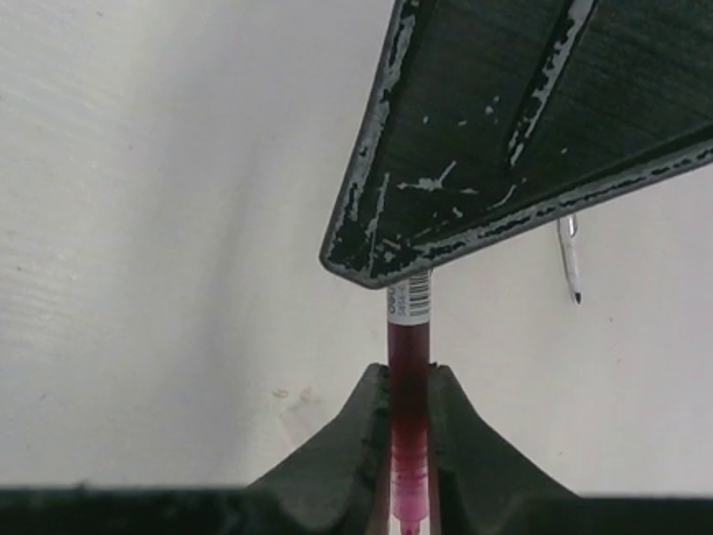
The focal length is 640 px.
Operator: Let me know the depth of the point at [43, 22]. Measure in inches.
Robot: 9.2 inches
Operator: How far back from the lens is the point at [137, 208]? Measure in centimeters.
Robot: 24.4 centimeters
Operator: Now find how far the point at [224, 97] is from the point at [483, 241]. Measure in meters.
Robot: 0.187 meters
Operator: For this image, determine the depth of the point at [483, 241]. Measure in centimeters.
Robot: 10.5 centimeters
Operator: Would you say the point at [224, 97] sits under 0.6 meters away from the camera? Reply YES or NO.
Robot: YES
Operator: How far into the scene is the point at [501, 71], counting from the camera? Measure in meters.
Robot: 0.095 meters
